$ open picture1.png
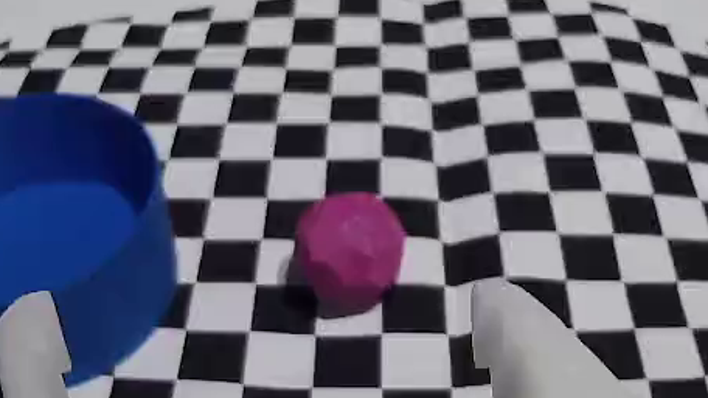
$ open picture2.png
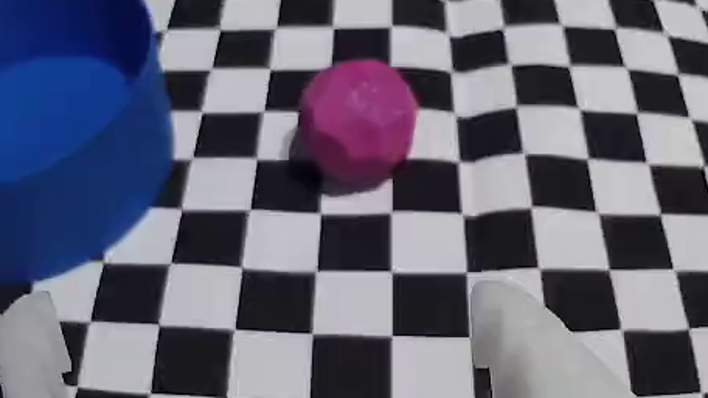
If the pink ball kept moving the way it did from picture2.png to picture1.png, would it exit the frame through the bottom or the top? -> the bottom
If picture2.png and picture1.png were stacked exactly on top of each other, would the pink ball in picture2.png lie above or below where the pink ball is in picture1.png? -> above
